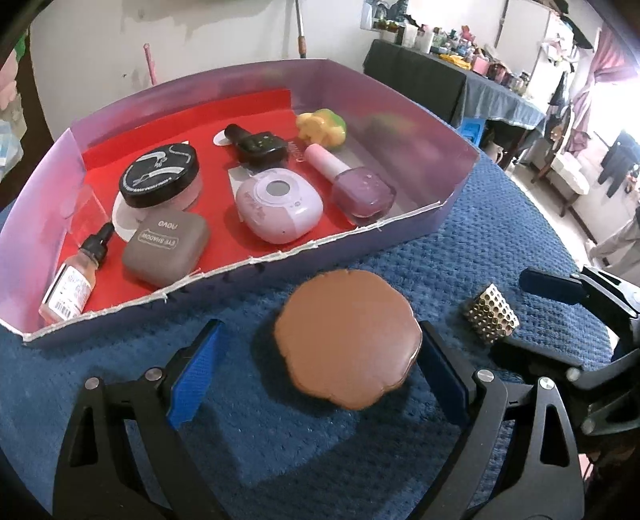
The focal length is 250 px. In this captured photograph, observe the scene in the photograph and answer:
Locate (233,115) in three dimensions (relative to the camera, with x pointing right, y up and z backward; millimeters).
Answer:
(-92, 153, -228)

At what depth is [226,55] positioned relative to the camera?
0.816 metres

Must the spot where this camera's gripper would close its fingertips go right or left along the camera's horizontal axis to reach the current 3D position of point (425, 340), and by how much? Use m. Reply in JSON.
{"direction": "right", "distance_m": 0.047}

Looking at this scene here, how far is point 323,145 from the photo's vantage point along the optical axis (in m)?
0.189

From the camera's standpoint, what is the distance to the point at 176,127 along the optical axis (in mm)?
206

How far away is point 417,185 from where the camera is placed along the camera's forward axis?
170mm

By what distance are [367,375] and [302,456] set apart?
0.164ft

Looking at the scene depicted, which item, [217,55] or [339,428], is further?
[217,55]

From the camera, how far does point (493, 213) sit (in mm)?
189

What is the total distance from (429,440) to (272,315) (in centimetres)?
10.5

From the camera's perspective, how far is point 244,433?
0.285 ft

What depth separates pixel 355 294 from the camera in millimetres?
106

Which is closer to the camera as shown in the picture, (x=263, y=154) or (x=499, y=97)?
(x=263, y=154)

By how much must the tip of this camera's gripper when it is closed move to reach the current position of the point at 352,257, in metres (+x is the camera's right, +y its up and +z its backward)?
(0.019, 0.034, -0.006)

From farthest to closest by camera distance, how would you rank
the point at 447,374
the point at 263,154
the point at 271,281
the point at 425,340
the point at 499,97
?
1. the point at 499,97
2. the point at 263,154
3. the point at 271,281
4. the point at 425,340
5. the point at 447,374

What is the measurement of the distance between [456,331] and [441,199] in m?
0.087

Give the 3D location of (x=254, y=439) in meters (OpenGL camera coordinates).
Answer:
(-0.029, -0.083, -0.086)

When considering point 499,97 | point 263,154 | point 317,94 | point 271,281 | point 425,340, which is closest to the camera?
point 425,340

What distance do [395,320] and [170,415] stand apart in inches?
3.68

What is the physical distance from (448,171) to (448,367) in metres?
0.119

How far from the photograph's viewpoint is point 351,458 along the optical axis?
8.3 centimetres

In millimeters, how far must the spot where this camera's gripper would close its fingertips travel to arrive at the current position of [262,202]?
72

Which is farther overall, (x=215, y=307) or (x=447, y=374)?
(x=215, y=307)

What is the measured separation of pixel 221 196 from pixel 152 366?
123 mm

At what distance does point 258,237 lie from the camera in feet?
0.484

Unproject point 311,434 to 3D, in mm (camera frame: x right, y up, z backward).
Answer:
(-3, -80, -90)

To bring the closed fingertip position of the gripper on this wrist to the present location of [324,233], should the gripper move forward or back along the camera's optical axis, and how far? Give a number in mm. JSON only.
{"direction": "forward", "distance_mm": 22}
